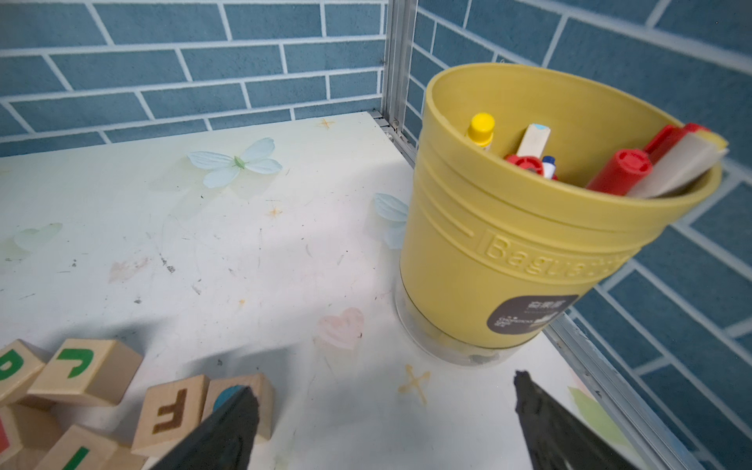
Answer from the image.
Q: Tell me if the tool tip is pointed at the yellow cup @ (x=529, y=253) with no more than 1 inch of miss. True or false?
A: false
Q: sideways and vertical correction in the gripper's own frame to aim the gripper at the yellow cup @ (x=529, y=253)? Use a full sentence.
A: To line the gripper up with the yellow cup @ (x=529, y=253) in its own frame, it should move 5.2 cm to the right and 3.9 cm up.
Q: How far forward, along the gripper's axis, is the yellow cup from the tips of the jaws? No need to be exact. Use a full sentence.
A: The yellow cup lies ahead of the gripper tips, along the gripper axis, by 1 inch.
